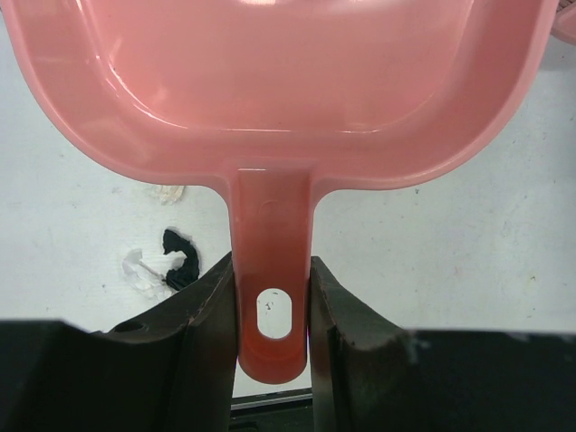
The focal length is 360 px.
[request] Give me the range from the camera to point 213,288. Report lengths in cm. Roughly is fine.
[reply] 10 cm
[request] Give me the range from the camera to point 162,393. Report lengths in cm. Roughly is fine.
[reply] 6 cm
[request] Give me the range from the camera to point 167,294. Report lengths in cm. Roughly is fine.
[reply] 36 cm
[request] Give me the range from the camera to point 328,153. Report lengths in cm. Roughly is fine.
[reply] 12 cm
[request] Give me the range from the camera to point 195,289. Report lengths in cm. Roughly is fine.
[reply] 10 cm
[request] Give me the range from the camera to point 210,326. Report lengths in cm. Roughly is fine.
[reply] 8 cm
